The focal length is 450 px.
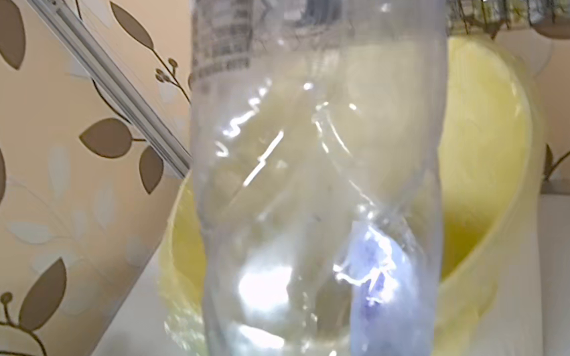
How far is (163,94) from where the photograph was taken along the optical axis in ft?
2.675

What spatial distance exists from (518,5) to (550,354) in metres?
0.335

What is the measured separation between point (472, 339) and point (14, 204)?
0.709 metres

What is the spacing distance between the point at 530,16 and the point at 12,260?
76.6 centimetres

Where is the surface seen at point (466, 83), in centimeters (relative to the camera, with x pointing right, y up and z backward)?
(14.3, 6.9, -34.0)

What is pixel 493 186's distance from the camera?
1.265 feet

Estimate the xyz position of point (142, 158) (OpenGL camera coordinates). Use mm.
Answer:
(-275, 35, -912)

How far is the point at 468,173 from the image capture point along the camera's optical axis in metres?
0.411

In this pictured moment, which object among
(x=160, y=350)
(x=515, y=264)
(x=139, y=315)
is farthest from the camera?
(x=139, y=315)

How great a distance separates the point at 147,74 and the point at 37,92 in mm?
170

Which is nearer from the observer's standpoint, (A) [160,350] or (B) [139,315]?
(A) [160,350]

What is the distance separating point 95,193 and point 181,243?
56.9 cm

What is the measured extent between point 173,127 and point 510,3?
2.335ft

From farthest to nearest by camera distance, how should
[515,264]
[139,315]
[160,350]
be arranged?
[139,315] → [160,350] → [515,264]

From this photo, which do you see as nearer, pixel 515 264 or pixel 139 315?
pixel 515 264

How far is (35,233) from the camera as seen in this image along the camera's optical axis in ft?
2.493

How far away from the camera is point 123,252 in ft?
2.892

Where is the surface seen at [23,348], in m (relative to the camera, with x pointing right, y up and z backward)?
(-0.409, -0.252, -0.749)

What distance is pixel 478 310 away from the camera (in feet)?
0.779

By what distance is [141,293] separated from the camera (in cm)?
79.6

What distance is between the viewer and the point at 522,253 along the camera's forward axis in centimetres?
25.9

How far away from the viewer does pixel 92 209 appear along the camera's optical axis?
831 mm
